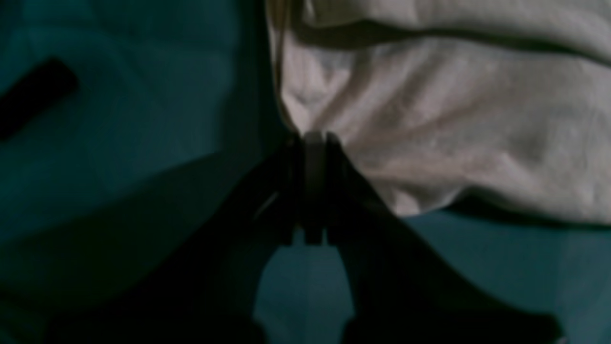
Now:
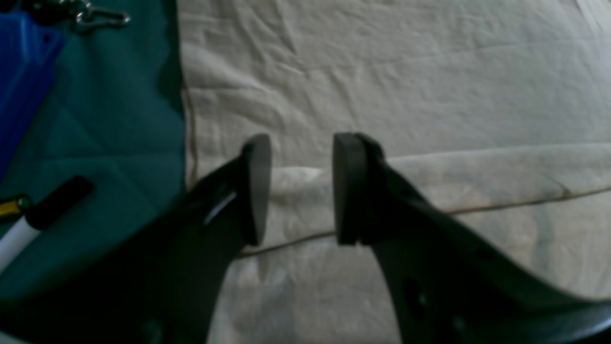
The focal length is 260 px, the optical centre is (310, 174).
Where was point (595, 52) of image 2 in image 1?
out of view
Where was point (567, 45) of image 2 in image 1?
out of view
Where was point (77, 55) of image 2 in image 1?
out of view
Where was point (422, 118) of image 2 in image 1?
out of view
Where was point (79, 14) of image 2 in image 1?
out of view
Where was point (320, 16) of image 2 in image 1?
out of view
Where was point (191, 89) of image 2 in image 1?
out of view
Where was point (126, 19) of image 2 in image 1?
out of view
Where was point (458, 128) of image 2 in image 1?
out of view
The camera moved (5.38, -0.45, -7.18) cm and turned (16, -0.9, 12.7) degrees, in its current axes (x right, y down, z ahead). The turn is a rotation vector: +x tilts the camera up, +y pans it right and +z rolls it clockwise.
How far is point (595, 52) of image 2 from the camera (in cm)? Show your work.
Same point in image 1: out of view, so can't triangulate
Estimated depth ≈ 22.5 cm
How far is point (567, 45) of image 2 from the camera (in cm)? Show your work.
Same point in image 1: out of view, so can't triangulate
Estimated depth ≈ 22.5 cm
